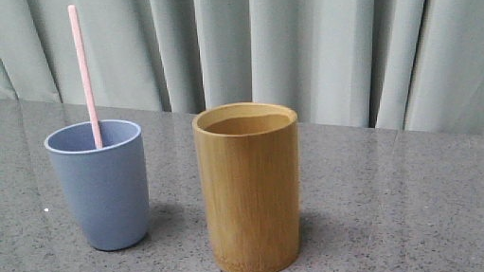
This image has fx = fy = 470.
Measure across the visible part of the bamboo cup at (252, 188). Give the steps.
True size ≈ 7.7 cm
Edges: (204, 195), (299, 182)
Apparent size = √((299 - 204)² + (195 - 182)²) = 96 px
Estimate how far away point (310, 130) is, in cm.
71.0
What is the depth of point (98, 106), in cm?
82.4
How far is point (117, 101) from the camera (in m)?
0.811
